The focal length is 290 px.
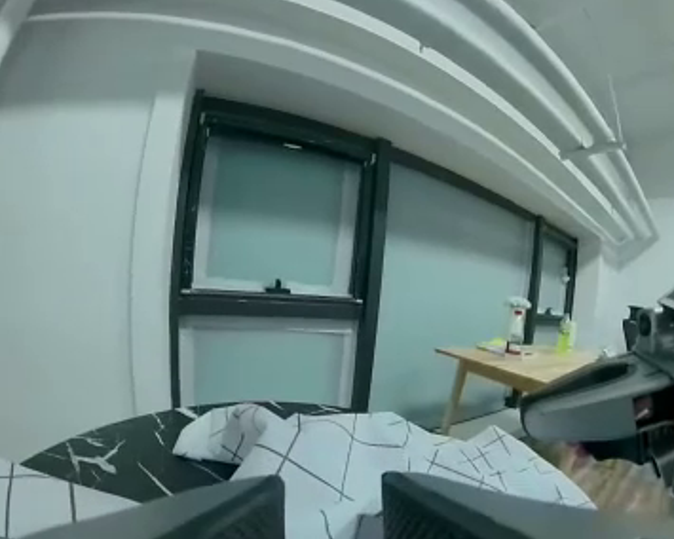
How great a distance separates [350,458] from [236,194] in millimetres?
1218

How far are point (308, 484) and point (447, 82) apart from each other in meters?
1.588

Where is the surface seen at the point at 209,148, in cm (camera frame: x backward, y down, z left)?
(-119.3, -54.6, 54.7)

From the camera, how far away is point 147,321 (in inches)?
29.97

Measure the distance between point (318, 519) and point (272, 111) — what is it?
57.06 inches

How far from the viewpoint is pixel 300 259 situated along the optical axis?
137.1 centimetres

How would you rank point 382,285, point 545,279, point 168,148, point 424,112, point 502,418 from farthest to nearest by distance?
point 545,279 > point 502,418 > point 382,285 > point 424,112 > point 168,148

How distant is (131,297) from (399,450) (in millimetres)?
843

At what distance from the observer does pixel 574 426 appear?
0.443ft

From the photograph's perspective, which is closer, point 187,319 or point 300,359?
point 187,319

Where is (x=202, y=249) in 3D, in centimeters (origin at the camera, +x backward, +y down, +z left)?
(-117.6, -9.9, 57.5)

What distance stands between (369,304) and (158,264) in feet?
3.132

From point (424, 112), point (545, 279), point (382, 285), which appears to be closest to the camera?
point (424, 112)

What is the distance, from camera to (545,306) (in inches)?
94.71

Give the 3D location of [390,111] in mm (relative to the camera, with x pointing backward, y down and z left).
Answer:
(-1223, -703, -232)

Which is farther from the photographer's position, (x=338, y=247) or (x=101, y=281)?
(x=338, y=247)

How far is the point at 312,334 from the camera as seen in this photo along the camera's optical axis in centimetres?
135.9

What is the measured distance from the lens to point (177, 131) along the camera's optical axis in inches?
32.80

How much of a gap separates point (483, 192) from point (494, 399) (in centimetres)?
164.0

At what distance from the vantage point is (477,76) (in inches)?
44.37

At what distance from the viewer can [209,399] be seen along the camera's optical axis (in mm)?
1141

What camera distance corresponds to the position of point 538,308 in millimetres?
2321
